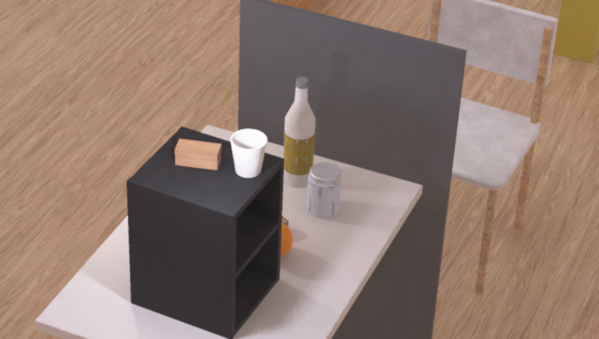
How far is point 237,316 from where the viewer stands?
3392 mm

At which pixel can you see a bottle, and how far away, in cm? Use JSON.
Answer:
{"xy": [299, 138], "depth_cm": 373.0}

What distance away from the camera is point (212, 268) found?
325.6 cm

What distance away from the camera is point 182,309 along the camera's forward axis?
3.37 meters

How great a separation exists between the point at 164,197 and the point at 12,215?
6.993 feet

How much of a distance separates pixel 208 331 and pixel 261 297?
160mm

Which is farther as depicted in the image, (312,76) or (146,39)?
(146,39)

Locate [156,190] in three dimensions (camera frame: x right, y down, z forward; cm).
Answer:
(-30.6, 4.5, 321.0)

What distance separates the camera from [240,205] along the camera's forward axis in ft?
10.43

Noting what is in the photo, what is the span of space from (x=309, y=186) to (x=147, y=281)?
52.6cm

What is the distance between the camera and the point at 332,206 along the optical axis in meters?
3.70

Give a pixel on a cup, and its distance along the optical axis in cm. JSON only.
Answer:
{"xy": [248, 152], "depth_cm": 320.7}

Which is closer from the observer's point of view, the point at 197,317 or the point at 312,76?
the point at 197,317

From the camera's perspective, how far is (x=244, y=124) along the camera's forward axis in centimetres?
427.3

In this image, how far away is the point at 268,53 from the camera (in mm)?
4102

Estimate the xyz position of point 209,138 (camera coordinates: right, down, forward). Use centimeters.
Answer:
(-20.2, -7.1, 337.6)

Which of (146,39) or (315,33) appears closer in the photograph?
(315,33)

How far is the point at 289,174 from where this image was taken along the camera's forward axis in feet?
12.48

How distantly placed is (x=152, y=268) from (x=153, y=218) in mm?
144
